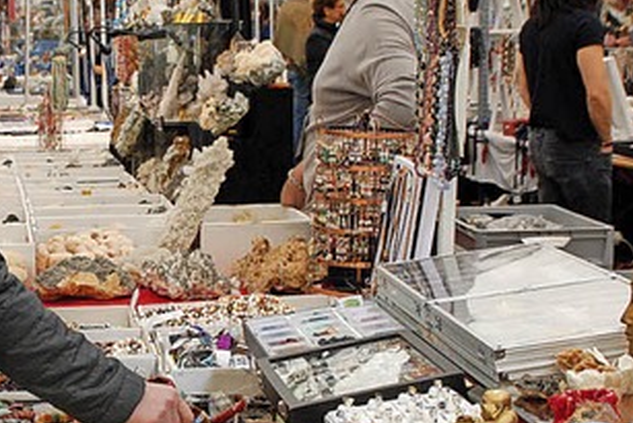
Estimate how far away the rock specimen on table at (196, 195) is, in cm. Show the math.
Opposite edges: (224, 136), (169, 252)
Physical span ≈ 42.7 cm
Span in the image = √((224 − 169)² + (252 − 136)²) = 128 px
Focal length ≈ 1380 px
Distance from the camera = focal length × physical span ÷ span in the image = 1380 × 42.7 ÷ 128 = 460.4 cm
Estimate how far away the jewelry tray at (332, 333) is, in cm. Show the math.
Opposite edges: (246, 343), (394, 318)
Physical span ≈ 30.9 cm
Span in the image = √((394 − 246)² + (343 − 318)²) = 150 px
Distance from the camera = focal length × physical span ÷ span in the image = 1380 × 30.9 ÷ 150 = 284.3 cm
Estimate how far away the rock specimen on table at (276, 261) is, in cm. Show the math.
Opposite edges: (230, 271), (311, 270)
Physical span ≈ 23.8 cm
Span in the image = √((311 − 230)² + (271 − 270)²) = 81 px
Distance from the camera = focal length × physical span ÷ span in the image = 1380 × 23.8 ÷ 81 = 405.5 cm
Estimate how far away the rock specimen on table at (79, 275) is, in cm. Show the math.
Opposite edges: (35, 278), (136, 278)
Physical span ≈ 30.6 cm
Span in the image = 136 − 35 = 101 px
Distance from the camera = focal length × physical span ÷ span in the image = 1380 × 30.6 ÷ 101 = 418.1 cm
